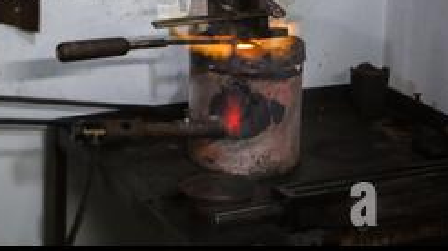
gripper opening for the metal rod @ (126,46) (metres)	0.03
the metal rod @ (126,46) camera range (metres)	2.73
the metal rod @ (126,46) max extent (metres)	0.41
estimated 3D distance, the metal rod @ (126,46) to the long metal bar @ (62,102) (metres)	0.42
the long metal bar @ (62,102) camera range (metres)	3.08
